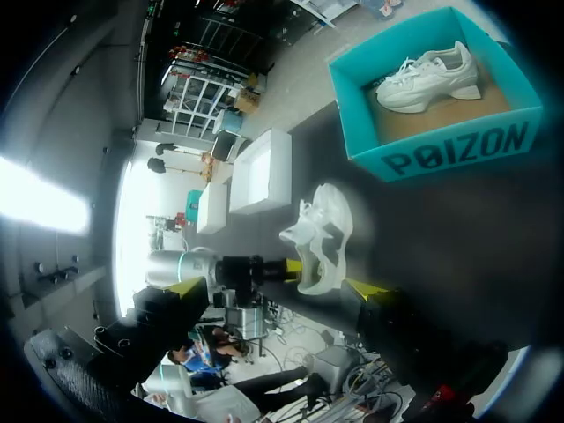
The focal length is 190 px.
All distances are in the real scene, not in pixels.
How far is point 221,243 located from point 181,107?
3513 mm

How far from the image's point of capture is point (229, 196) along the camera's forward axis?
1278 mm

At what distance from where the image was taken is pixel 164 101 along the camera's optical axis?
12.291 ft

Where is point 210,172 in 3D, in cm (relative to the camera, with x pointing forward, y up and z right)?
(459.0, 105.6, -172.7)

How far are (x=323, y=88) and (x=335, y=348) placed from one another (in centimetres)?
239.8

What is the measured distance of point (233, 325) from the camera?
6.254 feet

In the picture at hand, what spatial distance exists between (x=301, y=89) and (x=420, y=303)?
8.017ft

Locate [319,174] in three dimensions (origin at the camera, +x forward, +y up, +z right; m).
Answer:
(0.566, 0.118, 0.136)

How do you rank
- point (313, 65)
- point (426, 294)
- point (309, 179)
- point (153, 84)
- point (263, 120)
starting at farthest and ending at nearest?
point (153, 84)
point (263, 120)
point (313, 65)
point (309, 179)
point (426, 294)

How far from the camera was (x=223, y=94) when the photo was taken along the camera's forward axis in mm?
3372

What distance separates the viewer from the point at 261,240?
0.822 meters

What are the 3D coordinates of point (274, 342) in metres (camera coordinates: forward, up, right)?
(1.851, -1.564, -0.019)

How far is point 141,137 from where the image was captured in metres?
3.707

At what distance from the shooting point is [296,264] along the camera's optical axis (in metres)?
0.411

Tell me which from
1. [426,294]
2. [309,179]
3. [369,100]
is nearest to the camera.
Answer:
[426,294]

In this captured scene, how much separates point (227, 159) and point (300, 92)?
4.130 feet

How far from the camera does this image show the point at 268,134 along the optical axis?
694 millimetres

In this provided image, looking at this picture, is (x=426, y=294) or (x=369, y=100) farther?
(x=369, y=100)

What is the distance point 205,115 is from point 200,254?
4.161 metres

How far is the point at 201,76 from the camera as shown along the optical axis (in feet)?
7.638

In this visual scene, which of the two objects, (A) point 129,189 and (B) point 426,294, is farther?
(A) point 129,189

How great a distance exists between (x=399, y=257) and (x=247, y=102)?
131.84 inches

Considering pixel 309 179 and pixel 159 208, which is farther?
pixel 159 208
